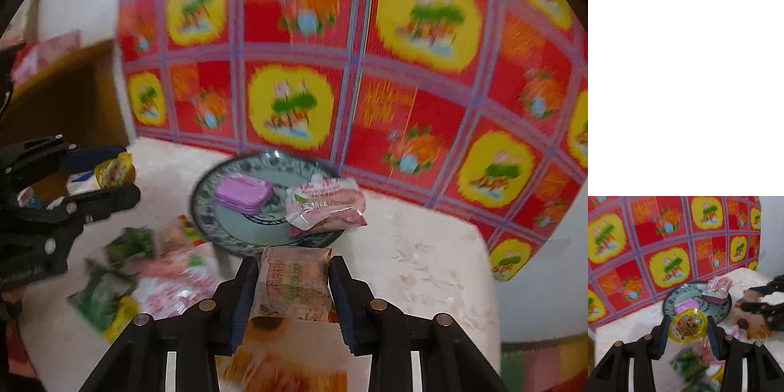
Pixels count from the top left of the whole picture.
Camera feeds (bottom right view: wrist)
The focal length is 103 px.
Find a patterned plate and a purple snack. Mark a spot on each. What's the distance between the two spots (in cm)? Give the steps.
Patterned plate: at (722, 317), depth ~ 19.9 cm
Purple snack: at (686, 305), depth ~ 23.8 cm
Offset across the image ~ 7.7 cm
Depth offset = 23.8 - 19.9 = 3.9 cm
Distance = sqrt(offset across the image**2 + depth offset**2) = sqrt(7.7**2 + 3.9**2) = 8.6 cm
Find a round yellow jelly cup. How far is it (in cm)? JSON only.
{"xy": [688, 327], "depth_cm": 10.3}
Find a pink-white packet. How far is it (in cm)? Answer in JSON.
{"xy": [717, 287], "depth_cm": 24.0}
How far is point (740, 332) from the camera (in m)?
0.152
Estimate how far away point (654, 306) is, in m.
0.283
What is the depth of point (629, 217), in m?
0.160
